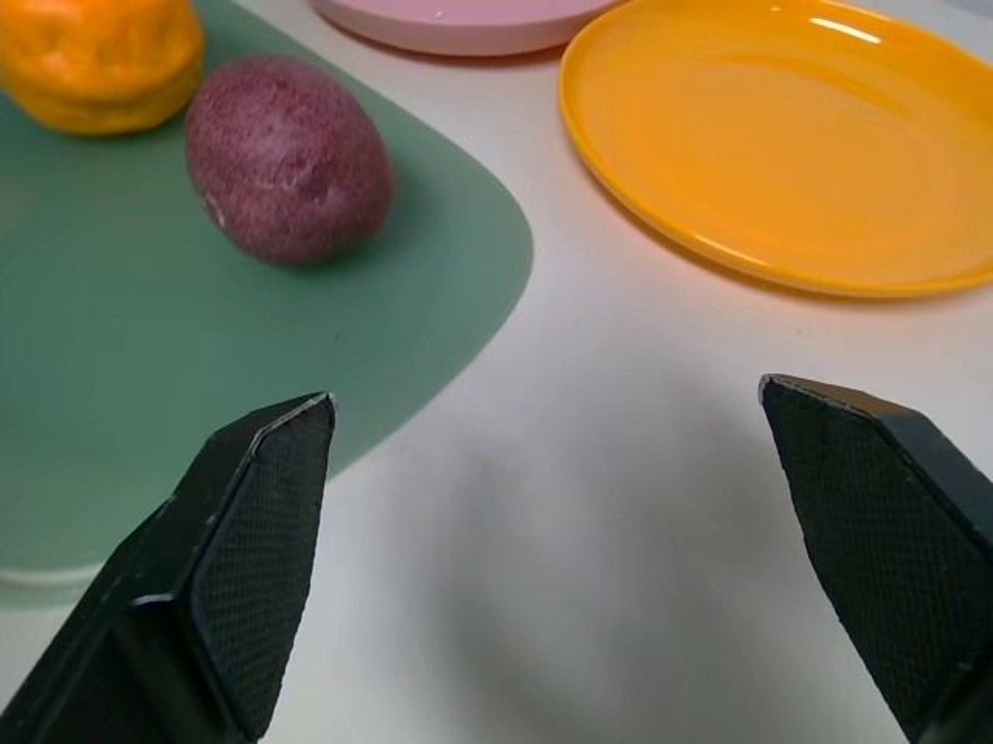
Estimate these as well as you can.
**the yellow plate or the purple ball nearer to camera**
the purple ball

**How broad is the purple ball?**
2.1 in

